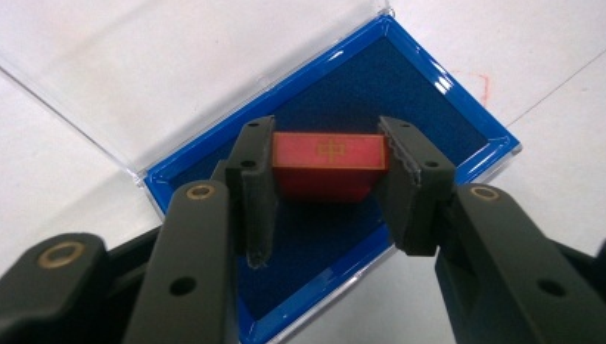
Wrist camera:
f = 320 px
The open blue case at 425,108 is at a depth of 13.6 cm.
Along the camera's viewing axis, the small red block at 328,166 is 8.4 cm out.
Of the surface at 295,96 and the surface at 276,324, the camera is closer to the surface at 276,324.
